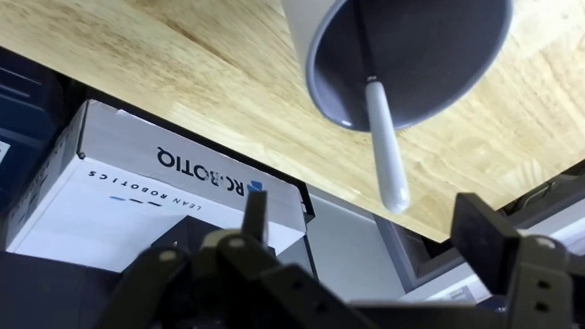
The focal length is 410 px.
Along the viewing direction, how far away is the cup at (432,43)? 202 millimeters.
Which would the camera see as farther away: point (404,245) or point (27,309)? Point (404,245).
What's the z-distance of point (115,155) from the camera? 551 millimeters.
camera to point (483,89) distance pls 381 millimeters.
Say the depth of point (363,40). 219 millimeters.
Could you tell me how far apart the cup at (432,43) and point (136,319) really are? 178 millimeters.
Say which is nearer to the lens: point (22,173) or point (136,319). Point (136,319).
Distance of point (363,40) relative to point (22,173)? 605 millimeters.
